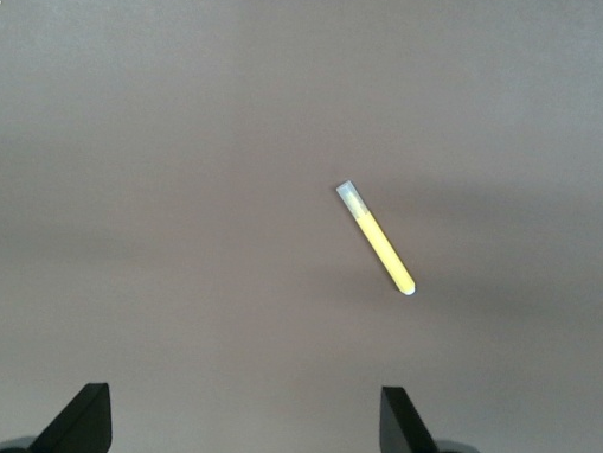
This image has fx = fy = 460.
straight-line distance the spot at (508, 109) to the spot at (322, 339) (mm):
289
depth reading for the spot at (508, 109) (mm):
423
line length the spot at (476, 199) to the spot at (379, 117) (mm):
124
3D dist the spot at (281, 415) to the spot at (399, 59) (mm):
395
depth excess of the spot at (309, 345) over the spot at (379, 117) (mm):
69
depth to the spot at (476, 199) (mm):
447
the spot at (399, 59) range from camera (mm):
410
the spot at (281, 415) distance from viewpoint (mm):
520
